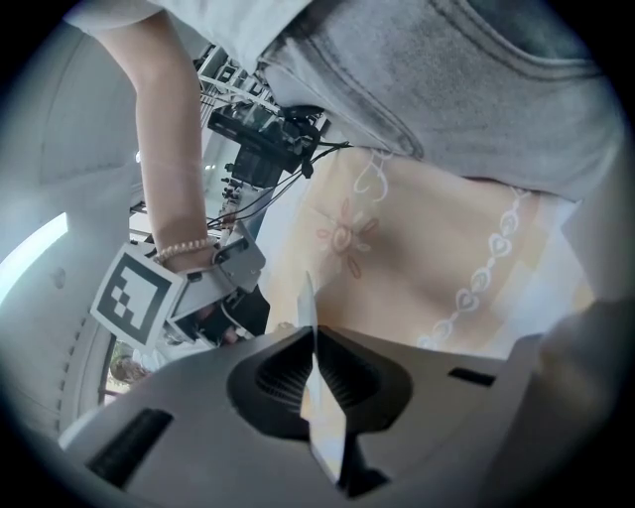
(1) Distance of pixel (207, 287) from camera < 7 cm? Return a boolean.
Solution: false
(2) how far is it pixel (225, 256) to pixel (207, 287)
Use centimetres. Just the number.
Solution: 4.2
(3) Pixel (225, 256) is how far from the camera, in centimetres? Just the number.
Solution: 13.8
